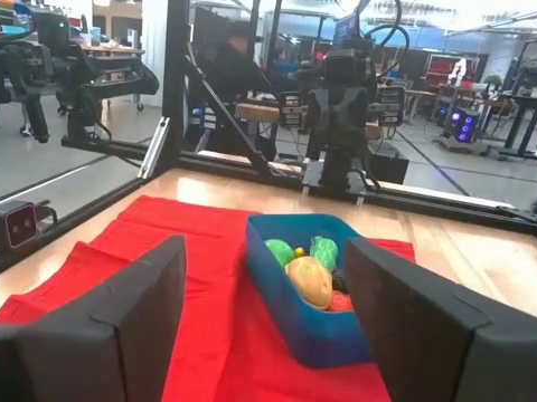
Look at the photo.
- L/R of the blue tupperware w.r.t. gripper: right
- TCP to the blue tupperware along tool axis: 5 in
